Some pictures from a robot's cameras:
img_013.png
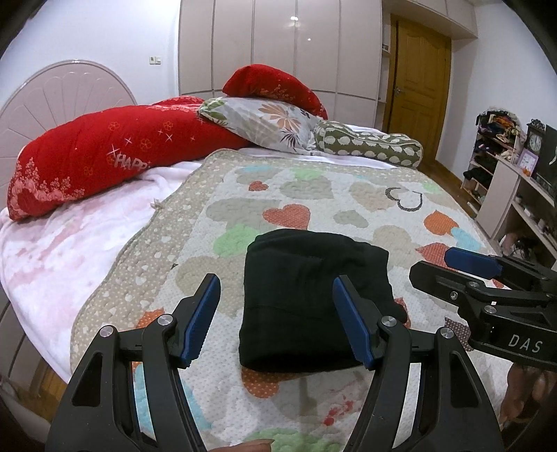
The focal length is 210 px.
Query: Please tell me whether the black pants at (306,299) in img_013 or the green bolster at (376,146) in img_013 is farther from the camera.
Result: The green bolster.
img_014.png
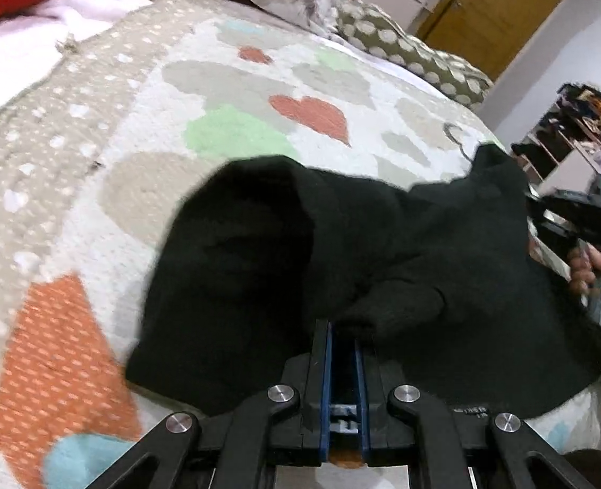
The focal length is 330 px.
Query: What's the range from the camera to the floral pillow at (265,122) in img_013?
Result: 655 millimetres.
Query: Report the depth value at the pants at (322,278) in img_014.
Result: 139 millimetres.
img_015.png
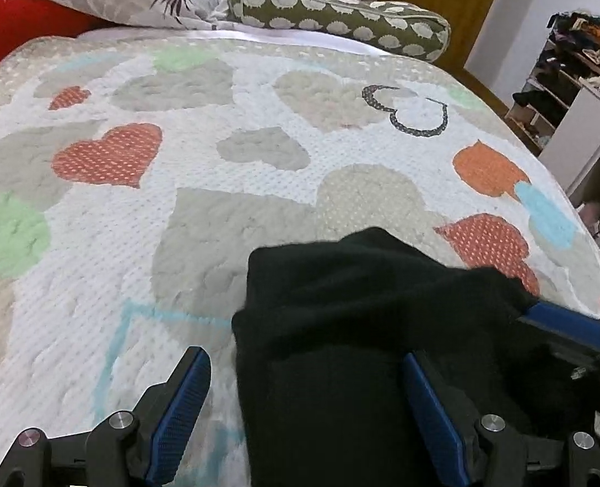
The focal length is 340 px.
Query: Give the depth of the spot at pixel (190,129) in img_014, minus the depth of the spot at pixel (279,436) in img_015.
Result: 139 millimetres.
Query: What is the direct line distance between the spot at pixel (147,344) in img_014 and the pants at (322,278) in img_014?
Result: 80 millimetres.
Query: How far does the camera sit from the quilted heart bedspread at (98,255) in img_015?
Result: 167 millimetres.
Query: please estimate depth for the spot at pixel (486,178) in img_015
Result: 299 millimetres.
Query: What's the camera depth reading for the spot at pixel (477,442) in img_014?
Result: 58 millimetres.
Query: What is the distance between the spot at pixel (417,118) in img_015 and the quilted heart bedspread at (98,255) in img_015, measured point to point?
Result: 342 millimetres.
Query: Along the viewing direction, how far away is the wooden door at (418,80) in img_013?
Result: 1882 millimetres.
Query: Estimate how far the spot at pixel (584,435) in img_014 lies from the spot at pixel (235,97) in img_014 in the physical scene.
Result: 485 millimetres.
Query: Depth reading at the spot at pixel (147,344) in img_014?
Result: 119 millimetres.
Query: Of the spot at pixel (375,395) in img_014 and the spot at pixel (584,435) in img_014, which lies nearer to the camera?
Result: The spot at pixel (375,395) in img_014.
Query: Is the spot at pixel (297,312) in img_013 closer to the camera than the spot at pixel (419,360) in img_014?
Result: No.
